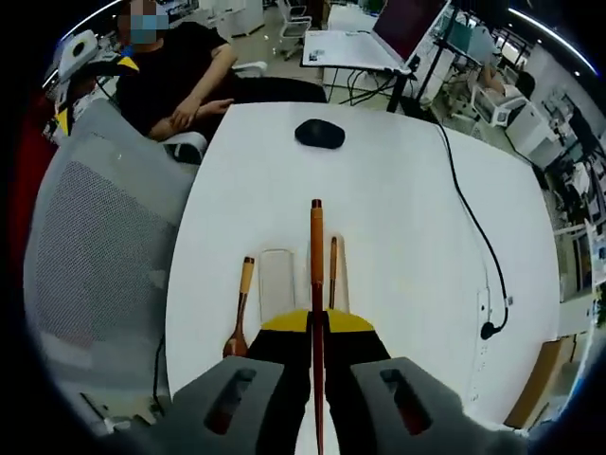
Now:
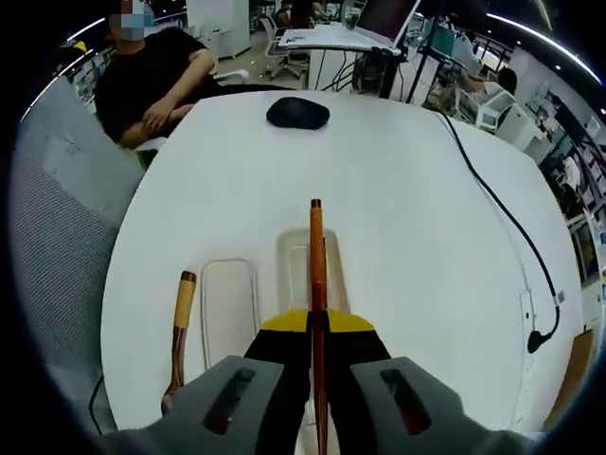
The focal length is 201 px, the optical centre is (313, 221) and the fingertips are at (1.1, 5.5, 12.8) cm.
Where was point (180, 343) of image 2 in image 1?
[243, 305]
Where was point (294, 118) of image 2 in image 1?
[317, 138]
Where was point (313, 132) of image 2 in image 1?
[332, 151]
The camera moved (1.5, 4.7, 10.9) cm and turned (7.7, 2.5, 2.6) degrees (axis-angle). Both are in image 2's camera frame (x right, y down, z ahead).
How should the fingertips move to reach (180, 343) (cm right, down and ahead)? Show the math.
In image 1: (243, 305)
Lens distortion: too large to triangulate
Estimated depth ≈ 12.3 cm
Right of the camera ≈ -11.8 cm
Down from the camera ≈ 10.8 cm
Offset = (right, down, depth) − fingertips = (-11.8, 10.8, 12.3) − (1.1, 5.5, 12.8) = (-12.9, 5.3, -0.5) cm
Between the fingers? no
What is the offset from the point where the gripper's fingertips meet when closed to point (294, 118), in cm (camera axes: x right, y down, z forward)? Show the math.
In image 1: (317, 138)
Lens distortion: too large to triangulate
Estimated depth ≈ 27.2 cm
Right of the camera ≈ -2.9 cm
Down from the camera ≈ -15.5 cm
Offset = (right, down, depth) − fingertips = (-2.9, -15.5, 27.2) − (1.1, 5.5, 12.8) = (-4.0, -21.0, 14.4) cm
Between the fingers? no
